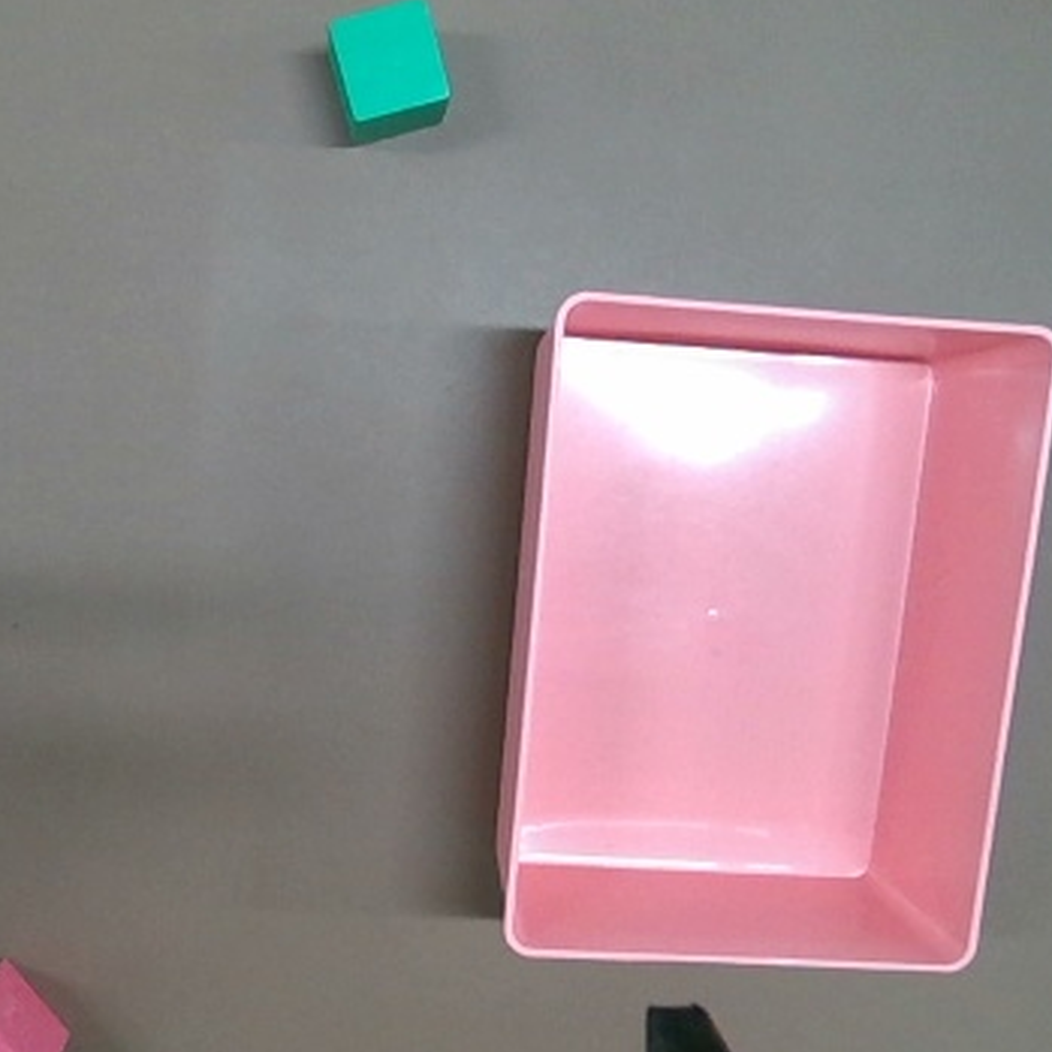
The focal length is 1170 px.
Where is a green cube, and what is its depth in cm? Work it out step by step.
Position in the image: (390, 70)
Edge pixels: (339, 83), (441, 57)
Span in the image = √((441 − 339)² + (83 − 57)²) = 105 px
Real span ≈ 5.0 cm
Distance = focal length × real span / span in the image = 1170 × 5.0 / 105 = 55.7 cm
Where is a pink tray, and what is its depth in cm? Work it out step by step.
Position in the image: (779, 538)
Edge pixels: (751, 959), (803, 310)
Span in the image = √((803 − 751)² + (959 − 310)²) = 651 px
Real span ≈ 33.2 cm
Distance = focal length × real span / span in the image = 1170 × 33.2 / 651 = 59.7 cm
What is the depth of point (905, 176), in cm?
62.2
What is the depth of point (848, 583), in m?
0.657
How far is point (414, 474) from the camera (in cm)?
63.9
